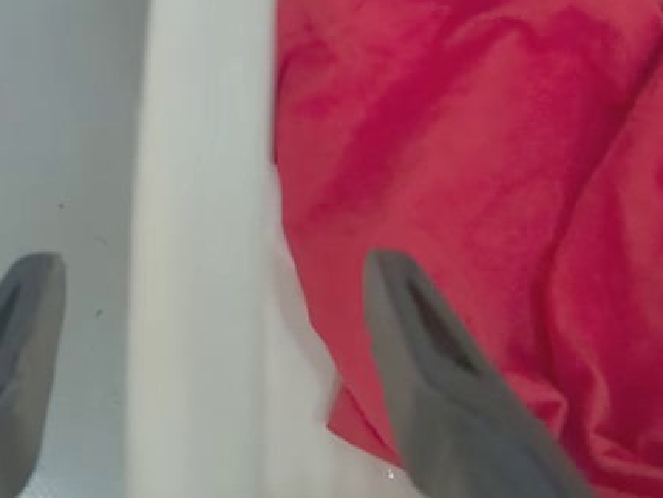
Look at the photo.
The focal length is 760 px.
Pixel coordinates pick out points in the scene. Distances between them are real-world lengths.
spatial distance point (418,56) to point (581,286):
0.074 meters
spatial distance point (337,228) to point (54,44):
0.097 meters
spatial distance point (359,133) to point (656,79):
0.078 meters
sensor-to-point (54,44) distance:
0.208 meters
range to point (418,56):
0.203 meters
point (512,37) depth value:
0.205 meters
camera depth of point (359,133):
0.203 meters
measured depth of point (656,79):
0.206 meters
